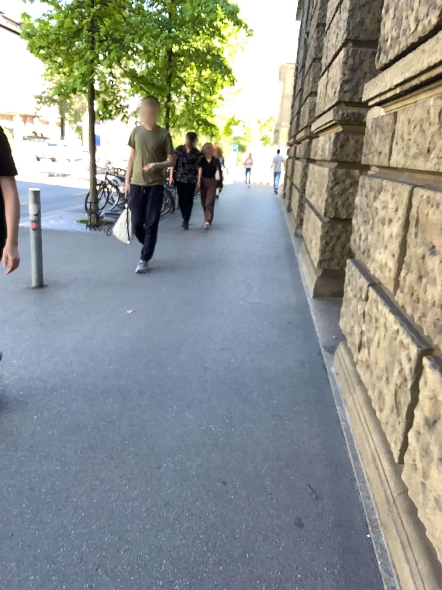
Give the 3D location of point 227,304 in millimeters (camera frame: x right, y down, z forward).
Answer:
(55, 101, 4570)

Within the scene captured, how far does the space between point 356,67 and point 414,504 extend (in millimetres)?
3693

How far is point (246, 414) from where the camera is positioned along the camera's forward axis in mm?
2670

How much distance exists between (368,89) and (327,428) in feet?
5.78

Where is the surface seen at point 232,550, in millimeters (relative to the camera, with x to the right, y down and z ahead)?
(37, 907, 1746)

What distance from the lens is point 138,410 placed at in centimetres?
265

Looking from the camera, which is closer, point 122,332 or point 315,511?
point 315,511

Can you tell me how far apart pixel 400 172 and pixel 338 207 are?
8.44ft

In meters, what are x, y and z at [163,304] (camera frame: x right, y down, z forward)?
(-0.53, 0.10, 4.52)

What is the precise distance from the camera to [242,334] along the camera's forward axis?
3826 millimetres

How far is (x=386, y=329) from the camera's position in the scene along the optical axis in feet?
6.77

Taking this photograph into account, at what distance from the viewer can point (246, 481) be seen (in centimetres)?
212

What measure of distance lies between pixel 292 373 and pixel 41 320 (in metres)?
2.05

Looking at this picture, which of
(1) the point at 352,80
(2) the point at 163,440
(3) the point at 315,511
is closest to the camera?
(3) the point at 315,511

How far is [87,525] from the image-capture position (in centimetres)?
183

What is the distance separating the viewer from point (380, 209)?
233 centimetres

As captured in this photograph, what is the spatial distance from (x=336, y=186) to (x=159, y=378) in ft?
8.81

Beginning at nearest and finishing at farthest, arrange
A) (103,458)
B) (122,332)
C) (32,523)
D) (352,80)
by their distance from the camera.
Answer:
(32,523)
(103,458)
(122,332)
(352,80)

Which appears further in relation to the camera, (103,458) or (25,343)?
(25,343)

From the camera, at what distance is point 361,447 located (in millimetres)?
2295

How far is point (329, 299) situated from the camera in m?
4.83

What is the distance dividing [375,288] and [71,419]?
164 centimetres

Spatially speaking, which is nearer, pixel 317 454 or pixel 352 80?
pixel 317 454
